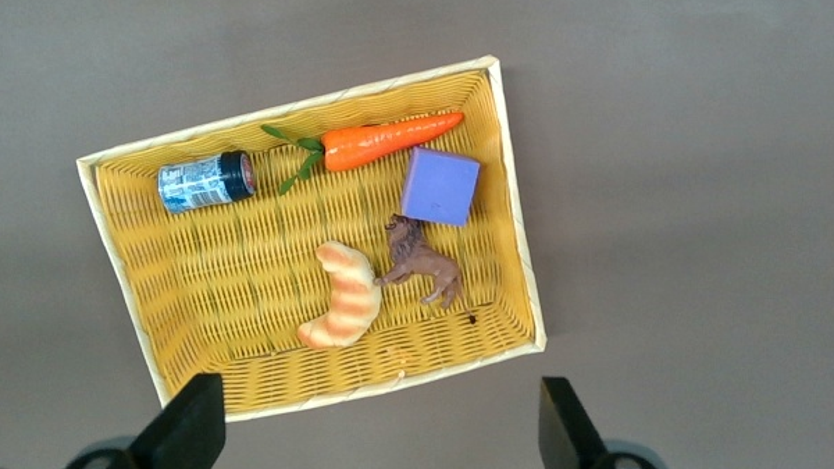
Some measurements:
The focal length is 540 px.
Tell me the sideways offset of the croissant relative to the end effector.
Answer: Left by 53 mm.
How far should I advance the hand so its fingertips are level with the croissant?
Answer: 375 mm.
